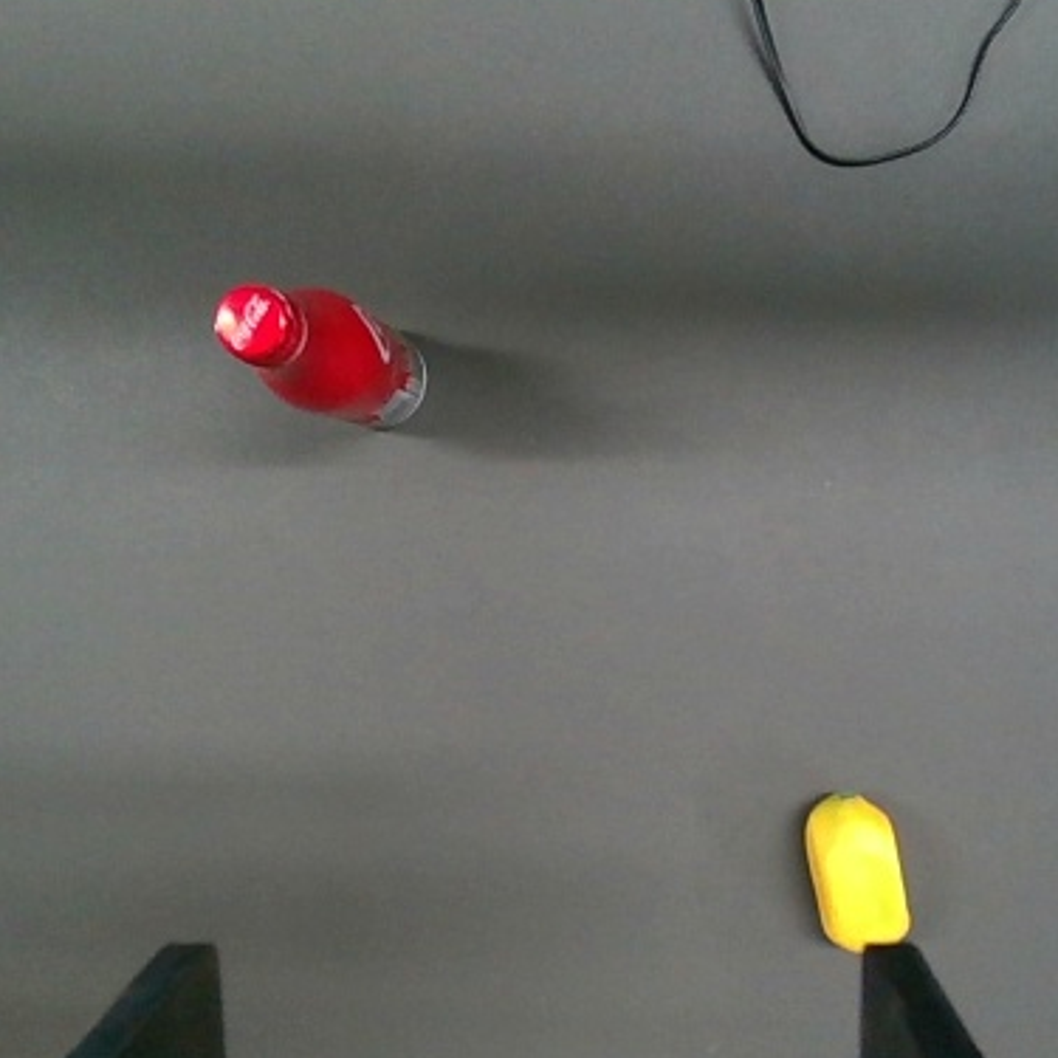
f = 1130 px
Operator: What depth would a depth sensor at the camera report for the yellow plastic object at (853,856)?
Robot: About 22.8 inches.
